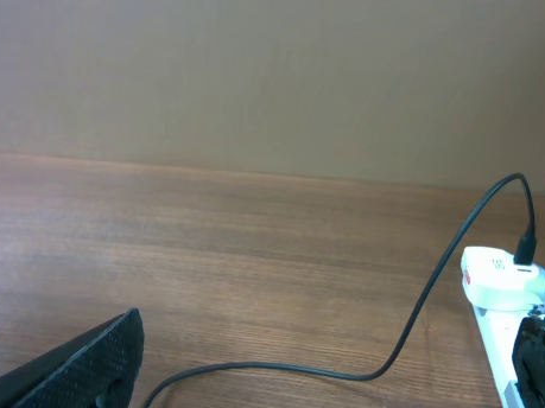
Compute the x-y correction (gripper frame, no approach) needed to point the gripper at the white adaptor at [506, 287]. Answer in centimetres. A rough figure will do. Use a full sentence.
To line the gripper up with the white adaptor at [506, 287] in its own frame, it should move 15 centimetres to the right and 14 centimetres down.
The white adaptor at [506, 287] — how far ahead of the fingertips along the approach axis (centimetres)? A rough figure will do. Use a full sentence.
Along the gripper's pointing direction, the white adaptor at [506, 287] lies ahead of the fingertips by 19 centimetres.
